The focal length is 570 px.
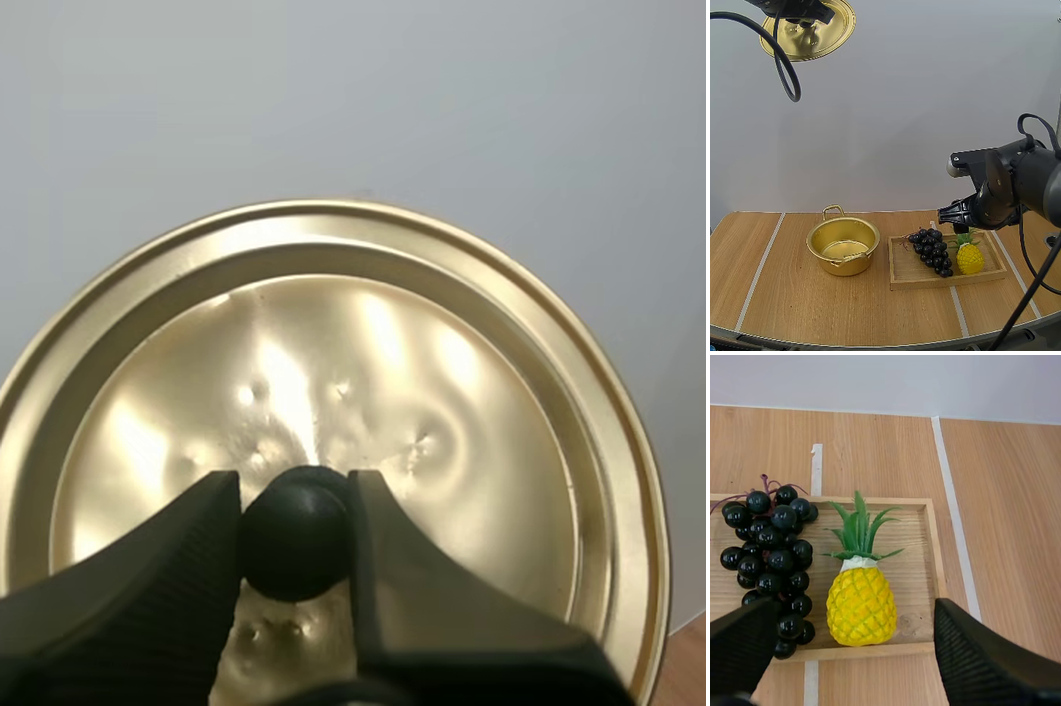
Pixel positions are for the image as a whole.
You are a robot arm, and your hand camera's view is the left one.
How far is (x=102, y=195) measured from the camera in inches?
11.10

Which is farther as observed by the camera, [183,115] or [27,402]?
[183,115]

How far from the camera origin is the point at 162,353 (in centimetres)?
15.6

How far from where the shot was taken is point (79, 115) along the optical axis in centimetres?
26.8

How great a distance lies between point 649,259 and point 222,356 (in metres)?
0.337

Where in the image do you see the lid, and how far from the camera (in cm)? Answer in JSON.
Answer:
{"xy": [464, 440], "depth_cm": 14.8}

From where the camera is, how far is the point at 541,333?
0.466 feet

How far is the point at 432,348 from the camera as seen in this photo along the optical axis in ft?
0.501

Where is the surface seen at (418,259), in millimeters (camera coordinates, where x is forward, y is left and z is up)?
(147, -17, 24)

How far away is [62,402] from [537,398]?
0.123 meters

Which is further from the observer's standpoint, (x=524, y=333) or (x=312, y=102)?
(x=312, y=102)

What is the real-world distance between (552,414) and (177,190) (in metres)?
0.224

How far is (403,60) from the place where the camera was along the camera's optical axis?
296 mm

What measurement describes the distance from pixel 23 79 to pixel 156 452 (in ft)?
0.686

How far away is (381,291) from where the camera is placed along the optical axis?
0.156 m

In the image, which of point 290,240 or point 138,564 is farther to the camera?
point 290,240

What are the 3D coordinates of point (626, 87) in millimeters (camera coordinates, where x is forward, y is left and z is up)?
(335, -163, 158)

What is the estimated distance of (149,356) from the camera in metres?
0.156
